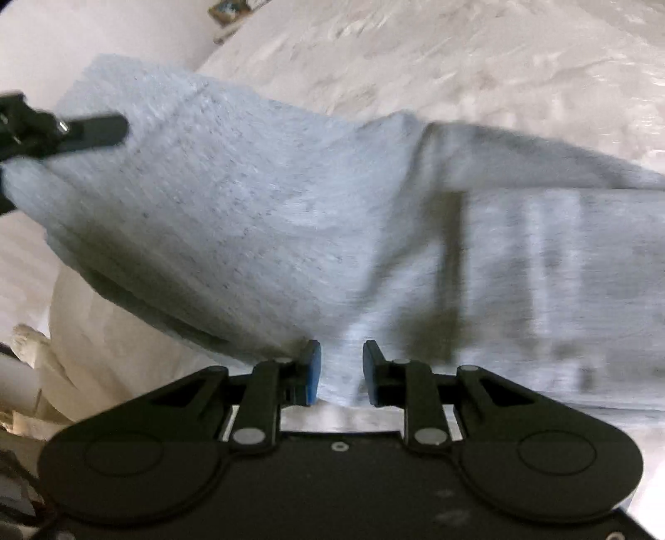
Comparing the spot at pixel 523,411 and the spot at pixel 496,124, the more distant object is the spot at pixel 496,124.
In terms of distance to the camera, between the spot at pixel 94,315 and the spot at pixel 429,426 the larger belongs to the spot at pixel 94,315.
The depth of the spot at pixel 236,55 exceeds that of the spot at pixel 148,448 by 565mm.
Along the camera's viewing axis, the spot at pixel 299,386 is 99mm out.
